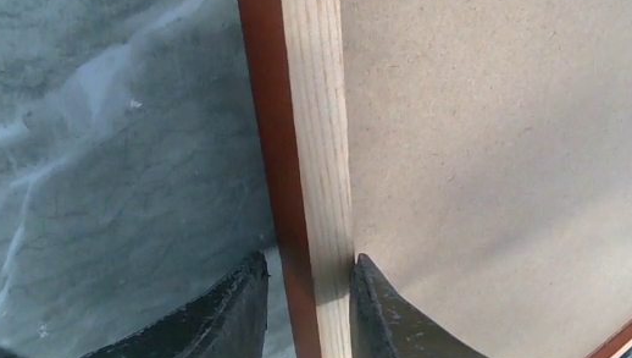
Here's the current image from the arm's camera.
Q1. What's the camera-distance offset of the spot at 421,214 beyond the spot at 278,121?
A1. Subtracting the depth of the spot at 278,121 from that of the spot at 421,214 gives 4.8 cm.

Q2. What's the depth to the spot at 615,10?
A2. The distance from the camera to the spot at 615,10 is 17.8 cm.

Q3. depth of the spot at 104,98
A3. The scene depth at the spot at 104,98 is 10.6 cm.

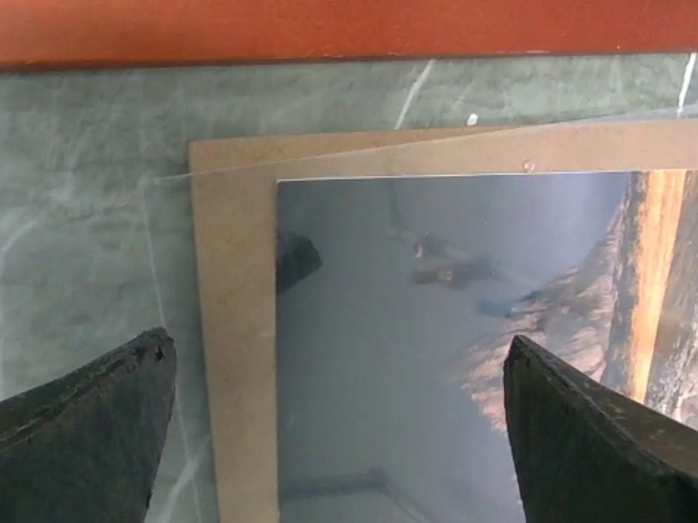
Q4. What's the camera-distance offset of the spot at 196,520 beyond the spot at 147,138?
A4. Subtracting the depth of the spot at 147,138 from that of the spot at 196,520 gives 2.7 cm.

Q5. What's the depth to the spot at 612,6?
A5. The distance from the camera to the spot at 612,6 is 19.7 cm.

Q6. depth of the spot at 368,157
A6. The scene depth at the spot at 368,157 is 18.8 cm.

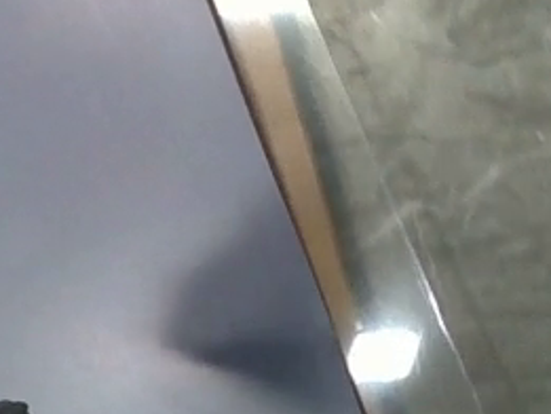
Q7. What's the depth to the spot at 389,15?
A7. The distance from the camera to the spot at 389,15 is 15.1 cm.

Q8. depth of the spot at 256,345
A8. The scene depth at the spot at 256,345 is 16.7 cm.

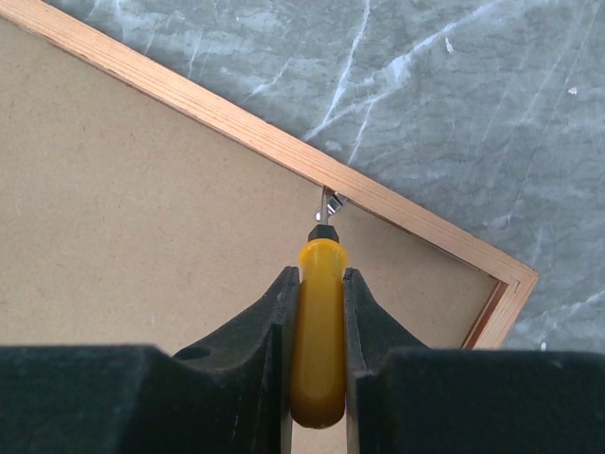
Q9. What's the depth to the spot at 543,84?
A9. The distance from the camera to the spot at 543,84 is 22.0 cm.

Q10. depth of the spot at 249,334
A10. The scene depth at the spot at 249,334 is 8.6 cm.

